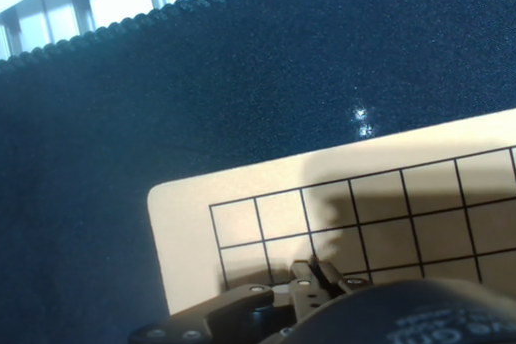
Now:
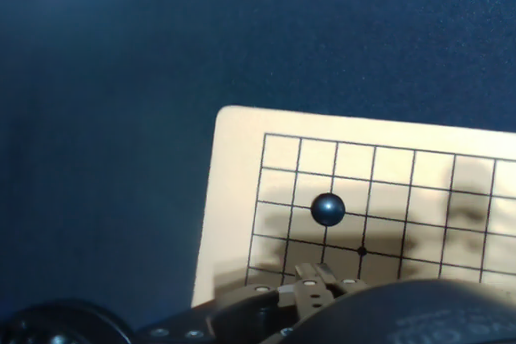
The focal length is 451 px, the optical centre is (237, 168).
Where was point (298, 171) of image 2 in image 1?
[265, 240]
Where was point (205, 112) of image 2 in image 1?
[132, 202]
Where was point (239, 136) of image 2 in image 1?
[180, 218]
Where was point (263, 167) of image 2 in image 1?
[221, 247]
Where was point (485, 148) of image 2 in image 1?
[493, 137]
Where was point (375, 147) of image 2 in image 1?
[348, 180]
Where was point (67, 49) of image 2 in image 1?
out of view
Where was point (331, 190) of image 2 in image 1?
[313, 251]
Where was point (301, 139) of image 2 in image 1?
[254, 199]
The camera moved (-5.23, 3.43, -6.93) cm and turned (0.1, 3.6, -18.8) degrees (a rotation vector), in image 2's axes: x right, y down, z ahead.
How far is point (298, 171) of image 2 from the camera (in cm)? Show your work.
Match in image 1: (265, 240)
Lens distortion: small
With the camera's turn undone = (265, 240) rotated by (-0.1, -3.6, 18.8) degrees = (212, 241)
Disparity in x = 212 - 298 = -86 px
Pixels from centre = 212 - 237 = -25 px
Depth = (focal length × move right - pixels from centre × move ahead) / disparity = (451 × (-5.23) - (-25) × (-6.93)) / (-86) = (-2358.73 - 173.25) / (-86) = -2531.98 / (-86) = 29.4 cm
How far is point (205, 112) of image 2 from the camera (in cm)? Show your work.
Match in image 1: (132, 202)
Lens distortion: small
With the camera's turn undone = (132, 202) rotated by (-0.1, -3.6, 18.8) degrees = (97, 162)
Disparity in x = 97 - 205 = -108 px
Pixels from centre = 97 - 237 = -140 px
Depth = (focal length × move right - pixels from centre × move ahead) / disparity = (451 × (-5.23) - (-140) × (-6.93)) / (-108) = (-2358.73 - 970.2) / (-108) = -3328.93 / (-108) = 30.8 cm
